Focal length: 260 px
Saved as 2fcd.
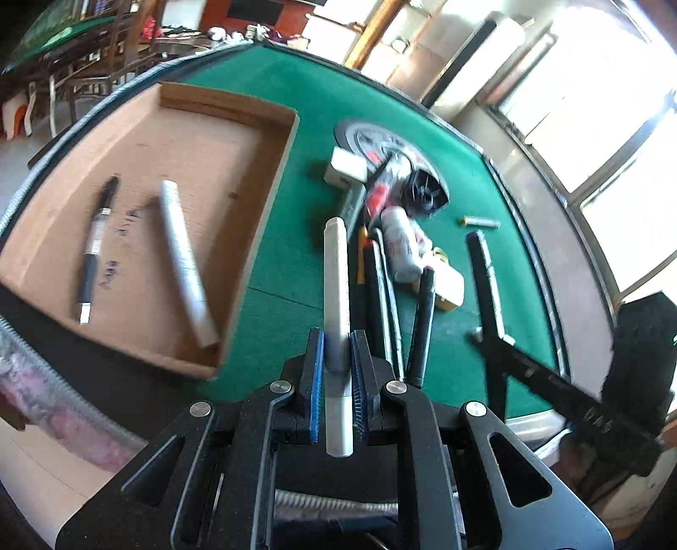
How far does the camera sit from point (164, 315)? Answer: around 142 mm
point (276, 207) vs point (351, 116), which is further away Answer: point (351, 116)
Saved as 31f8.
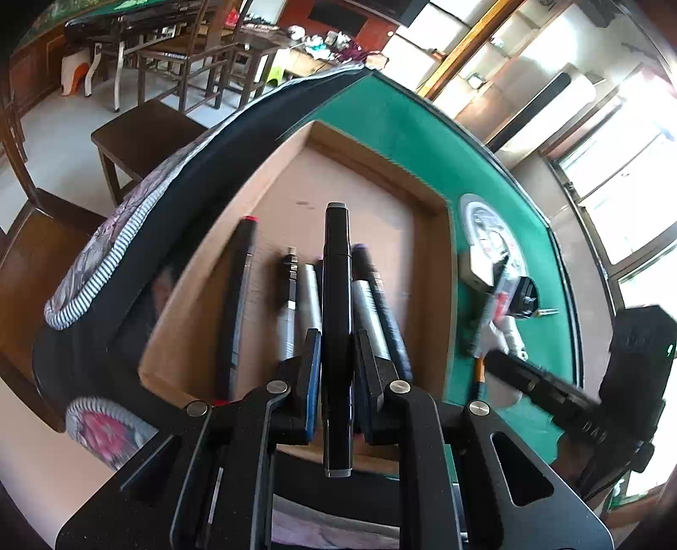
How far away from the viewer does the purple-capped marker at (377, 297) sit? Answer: around 210 mm
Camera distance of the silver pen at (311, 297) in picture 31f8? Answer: around 188 mm
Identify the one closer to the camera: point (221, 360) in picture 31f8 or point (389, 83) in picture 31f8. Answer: point (221, 360) in picture 31f8
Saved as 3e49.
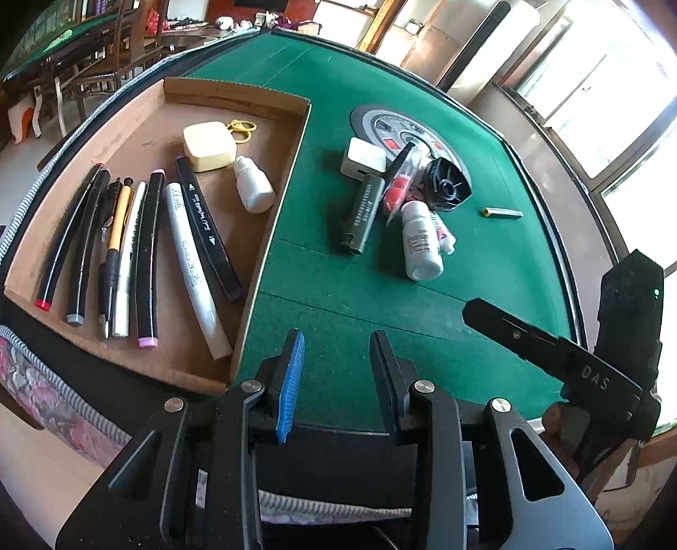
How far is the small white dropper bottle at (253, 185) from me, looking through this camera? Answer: around 180 mm
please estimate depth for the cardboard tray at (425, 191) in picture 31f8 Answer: around 291 mm
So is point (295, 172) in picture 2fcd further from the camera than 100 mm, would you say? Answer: yes
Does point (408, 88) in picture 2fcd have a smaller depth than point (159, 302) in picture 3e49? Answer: no
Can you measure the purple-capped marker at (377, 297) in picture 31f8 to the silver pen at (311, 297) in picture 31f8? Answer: around 55 mm
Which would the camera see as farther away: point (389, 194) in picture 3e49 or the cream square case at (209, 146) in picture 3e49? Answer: point (389, 194) in picture 3e49
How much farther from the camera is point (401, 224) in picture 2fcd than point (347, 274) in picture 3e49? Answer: 41 mm
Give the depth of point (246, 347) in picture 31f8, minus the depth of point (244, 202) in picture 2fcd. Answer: -51 mm
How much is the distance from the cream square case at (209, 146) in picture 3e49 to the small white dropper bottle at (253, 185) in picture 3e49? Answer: around 63 mm
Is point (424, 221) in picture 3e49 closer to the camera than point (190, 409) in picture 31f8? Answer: no
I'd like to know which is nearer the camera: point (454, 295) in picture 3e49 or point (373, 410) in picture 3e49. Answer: point (373, 410) in picture 3e49
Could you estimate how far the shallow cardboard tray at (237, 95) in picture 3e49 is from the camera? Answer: around 232 mm
